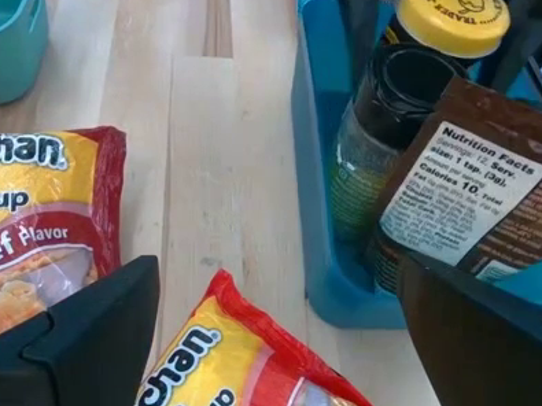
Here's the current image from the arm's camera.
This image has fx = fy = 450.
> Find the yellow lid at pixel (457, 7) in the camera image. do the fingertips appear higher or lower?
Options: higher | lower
lower
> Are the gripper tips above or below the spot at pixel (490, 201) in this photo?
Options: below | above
below
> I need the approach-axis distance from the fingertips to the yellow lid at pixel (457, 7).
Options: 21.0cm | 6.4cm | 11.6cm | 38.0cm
11.6cm
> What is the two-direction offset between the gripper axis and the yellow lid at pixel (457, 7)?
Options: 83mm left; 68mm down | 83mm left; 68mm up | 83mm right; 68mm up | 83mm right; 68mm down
83mm right; 68mm up
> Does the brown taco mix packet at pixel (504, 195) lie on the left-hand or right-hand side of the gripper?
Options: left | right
right
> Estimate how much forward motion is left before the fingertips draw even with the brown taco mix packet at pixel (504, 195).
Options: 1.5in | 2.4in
2.4in
